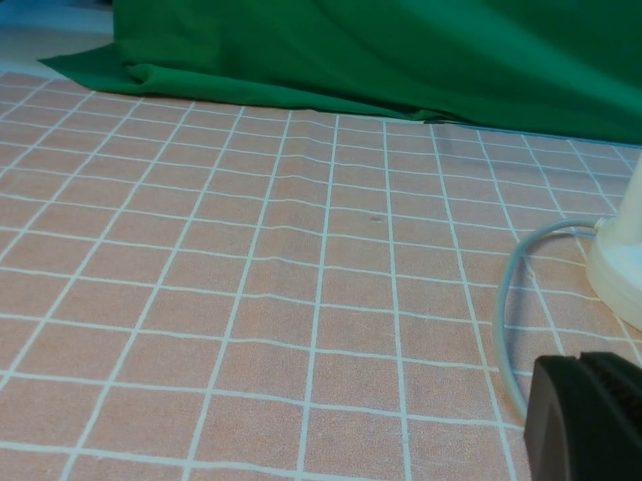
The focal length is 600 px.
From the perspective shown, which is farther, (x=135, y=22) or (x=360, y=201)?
(x=135, y=22)

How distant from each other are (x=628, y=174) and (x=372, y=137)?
0.807 ft

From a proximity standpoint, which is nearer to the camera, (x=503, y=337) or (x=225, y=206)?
(x=503, y=337)

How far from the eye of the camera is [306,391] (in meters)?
0.307

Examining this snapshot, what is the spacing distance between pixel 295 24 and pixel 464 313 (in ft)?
1.192

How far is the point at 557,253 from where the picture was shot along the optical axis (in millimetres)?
438

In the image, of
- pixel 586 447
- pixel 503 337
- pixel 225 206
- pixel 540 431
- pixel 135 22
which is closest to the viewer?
pixel 586 447

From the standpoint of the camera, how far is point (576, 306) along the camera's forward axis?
1.272 feet

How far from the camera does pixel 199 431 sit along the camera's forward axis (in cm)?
28.2

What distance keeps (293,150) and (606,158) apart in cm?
31.3

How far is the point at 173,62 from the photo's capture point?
620 millimetres

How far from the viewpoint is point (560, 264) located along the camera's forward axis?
0.427 m

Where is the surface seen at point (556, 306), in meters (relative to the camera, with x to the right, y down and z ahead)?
(0.152, 0.043, 0.384)

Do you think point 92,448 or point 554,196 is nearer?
point 92,448

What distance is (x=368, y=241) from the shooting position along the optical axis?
0.429 metres

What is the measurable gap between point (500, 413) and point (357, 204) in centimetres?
21.4

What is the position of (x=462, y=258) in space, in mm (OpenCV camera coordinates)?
(99, 13, 420)

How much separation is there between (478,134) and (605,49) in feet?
0.474

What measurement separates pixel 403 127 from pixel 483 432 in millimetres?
381

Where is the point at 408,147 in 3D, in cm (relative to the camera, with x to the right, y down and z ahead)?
(8.3, -8.8, 57.1)

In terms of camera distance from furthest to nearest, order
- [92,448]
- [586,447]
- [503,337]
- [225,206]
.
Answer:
[225,206] → [503,337] → [92,448] → [586,447]

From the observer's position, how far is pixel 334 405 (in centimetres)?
30.1

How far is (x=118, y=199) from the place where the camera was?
45.0cm
